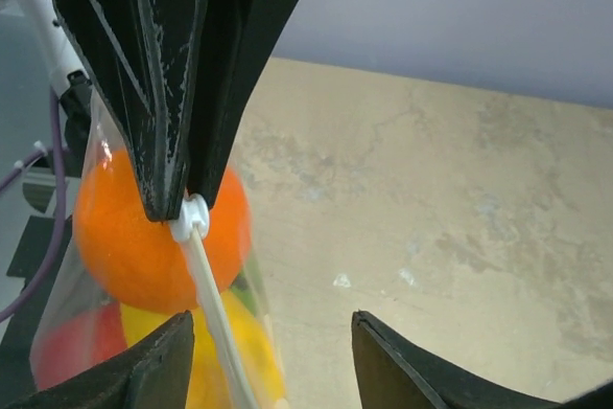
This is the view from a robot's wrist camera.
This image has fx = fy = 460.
> As seen in the frame, on which horizontal side of the orange at [131, 251] are the fingertips?
right
> From the bag at [124, 283], is the gripper toward the right or left edge of the image?
right
> Advancing 1.1 cm: do the gripper fingertips stop short of the orange at [131, 251]? Reply YES or NO.
YES
